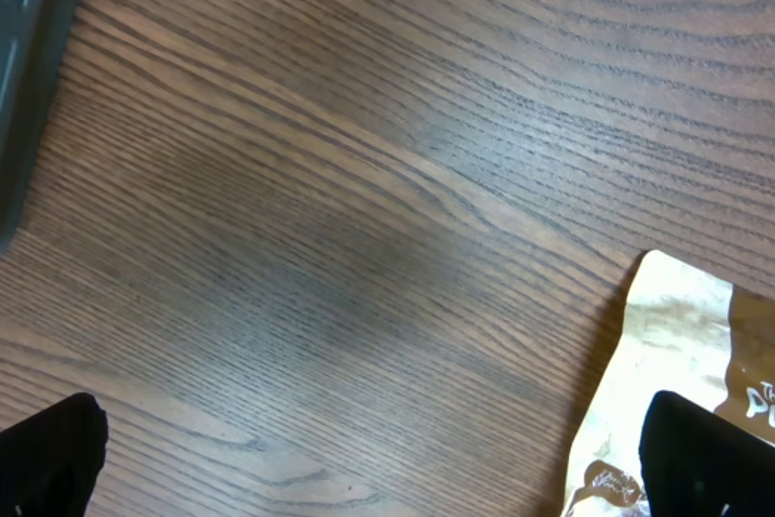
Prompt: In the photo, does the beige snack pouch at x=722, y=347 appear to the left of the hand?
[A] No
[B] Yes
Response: A

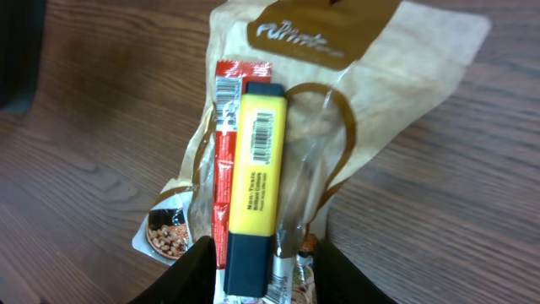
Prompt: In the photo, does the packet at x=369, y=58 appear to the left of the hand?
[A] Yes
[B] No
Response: B

